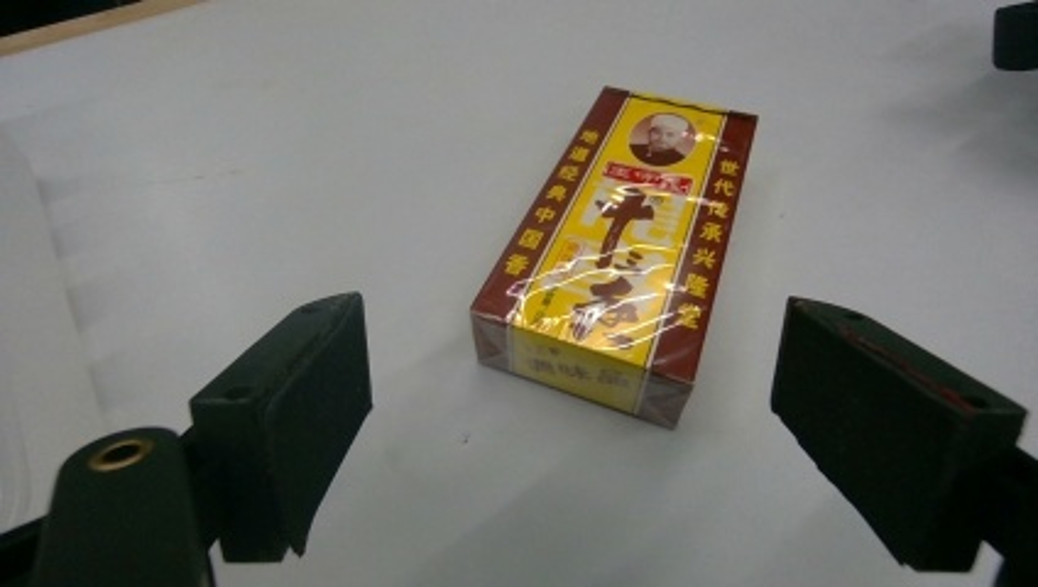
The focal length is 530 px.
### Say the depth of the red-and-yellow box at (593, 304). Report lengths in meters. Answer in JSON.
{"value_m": 0.136}

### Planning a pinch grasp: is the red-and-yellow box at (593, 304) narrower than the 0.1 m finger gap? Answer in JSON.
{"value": true}

